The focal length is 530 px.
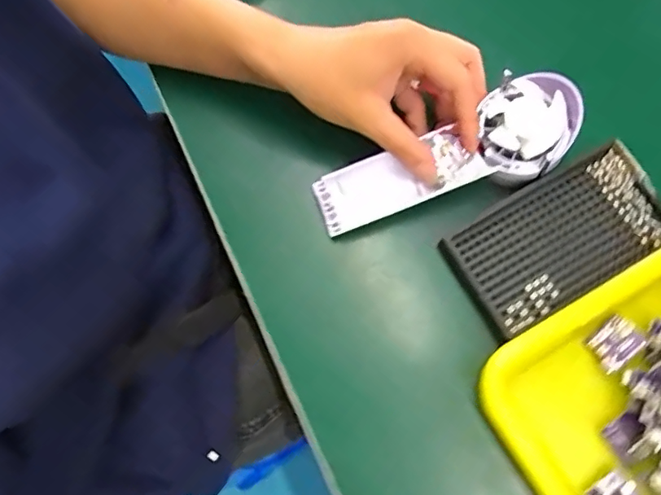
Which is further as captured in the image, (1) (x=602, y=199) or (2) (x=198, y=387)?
(2) (x=198, y=387)

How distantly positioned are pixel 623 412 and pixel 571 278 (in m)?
0.085

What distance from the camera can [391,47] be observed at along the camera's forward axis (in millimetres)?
313

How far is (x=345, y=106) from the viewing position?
329mm

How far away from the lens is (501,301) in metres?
0.339

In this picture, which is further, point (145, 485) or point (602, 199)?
point (145, 485)

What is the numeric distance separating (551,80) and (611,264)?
0.406ft

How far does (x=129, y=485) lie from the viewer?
39.0cm

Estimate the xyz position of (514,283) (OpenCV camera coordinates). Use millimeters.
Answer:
(120, 24, 343)

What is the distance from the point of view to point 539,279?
0.341 m

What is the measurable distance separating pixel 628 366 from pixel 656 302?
0.164 feet

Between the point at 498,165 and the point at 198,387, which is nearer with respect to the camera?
the point at 498,165

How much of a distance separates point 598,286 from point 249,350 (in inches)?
10.44

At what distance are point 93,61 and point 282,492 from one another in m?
0.844

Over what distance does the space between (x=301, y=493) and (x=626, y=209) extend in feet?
2.711

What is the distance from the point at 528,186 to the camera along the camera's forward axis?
1.157 ft

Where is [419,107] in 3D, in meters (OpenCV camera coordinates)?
(0.063, -0.099, 0.372)

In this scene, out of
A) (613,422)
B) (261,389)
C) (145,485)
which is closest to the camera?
(613,422)

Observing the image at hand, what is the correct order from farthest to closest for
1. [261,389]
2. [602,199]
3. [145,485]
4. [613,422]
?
[261,389]
[145,485]
[602,199]
[613,422]

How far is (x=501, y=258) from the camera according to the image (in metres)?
0.348

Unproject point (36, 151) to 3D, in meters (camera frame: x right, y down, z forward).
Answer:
(-0.169, -0.055, 0.311)

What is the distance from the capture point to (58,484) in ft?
1.227

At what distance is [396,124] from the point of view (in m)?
0.340
